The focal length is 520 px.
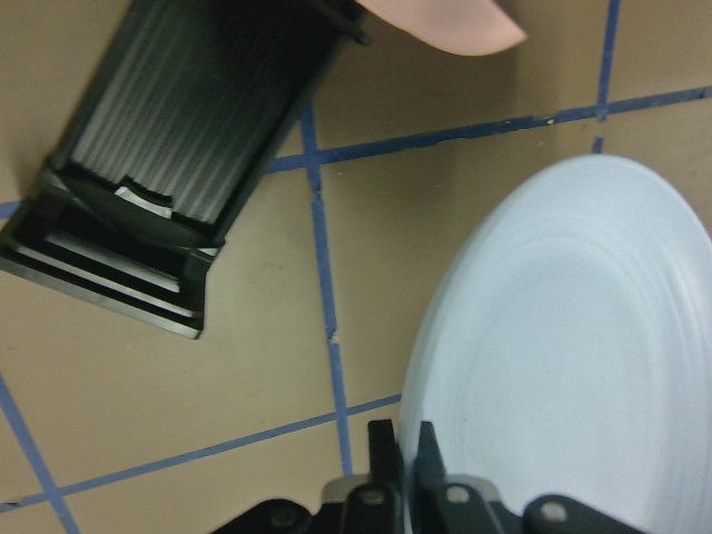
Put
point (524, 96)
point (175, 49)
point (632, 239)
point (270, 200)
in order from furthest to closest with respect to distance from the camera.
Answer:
point (524, 96) → point (270, 200) → point (175, 49) → point (632, 239)

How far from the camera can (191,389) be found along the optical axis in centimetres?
41.1

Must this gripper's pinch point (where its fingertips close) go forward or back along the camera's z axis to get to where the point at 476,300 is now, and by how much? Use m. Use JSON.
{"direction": "forward", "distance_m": 0.022}

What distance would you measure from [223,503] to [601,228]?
0.420 meters

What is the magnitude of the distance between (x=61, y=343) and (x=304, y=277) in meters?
0.177

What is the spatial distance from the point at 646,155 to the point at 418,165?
0.216 meters

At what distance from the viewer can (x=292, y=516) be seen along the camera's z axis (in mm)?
106

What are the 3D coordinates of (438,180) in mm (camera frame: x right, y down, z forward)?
(62, -68, 398)

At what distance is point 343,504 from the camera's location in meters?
0.114

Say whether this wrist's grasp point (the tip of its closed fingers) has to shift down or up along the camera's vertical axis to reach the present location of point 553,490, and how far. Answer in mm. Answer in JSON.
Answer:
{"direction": "down", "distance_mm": 37}

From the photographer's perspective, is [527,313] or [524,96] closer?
[527,313]

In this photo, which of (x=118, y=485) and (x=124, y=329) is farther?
(x=118, y=485)

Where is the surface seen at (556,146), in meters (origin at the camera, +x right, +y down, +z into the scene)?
(0.160, -0.099, 0.417)

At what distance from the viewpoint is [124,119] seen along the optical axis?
0.302 meters

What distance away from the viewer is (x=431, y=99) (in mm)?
368

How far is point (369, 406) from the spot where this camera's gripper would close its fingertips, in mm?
325

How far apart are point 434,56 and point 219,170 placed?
0.545 feet

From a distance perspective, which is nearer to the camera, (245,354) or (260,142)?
(260,142)

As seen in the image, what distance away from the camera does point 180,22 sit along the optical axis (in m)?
0.289

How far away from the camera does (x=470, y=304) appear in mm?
180

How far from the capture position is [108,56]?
28.7 centimetres

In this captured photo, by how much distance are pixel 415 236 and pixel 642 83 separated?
0.727 ft

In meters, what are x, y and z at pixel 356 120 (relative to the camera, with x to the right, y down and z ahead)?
(-0.002, -0.103, 0.358)

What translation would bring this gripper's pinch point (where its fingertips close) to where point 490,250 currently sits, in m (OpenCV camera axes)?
(0.032, -0.064, 0.014)

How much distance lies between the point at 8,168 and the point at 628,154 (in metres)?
0.461

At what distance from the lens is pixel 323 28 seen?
12.44 inches

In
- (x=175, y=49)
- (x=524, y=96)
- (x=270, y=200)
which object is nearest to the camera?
(x=175, y=49)
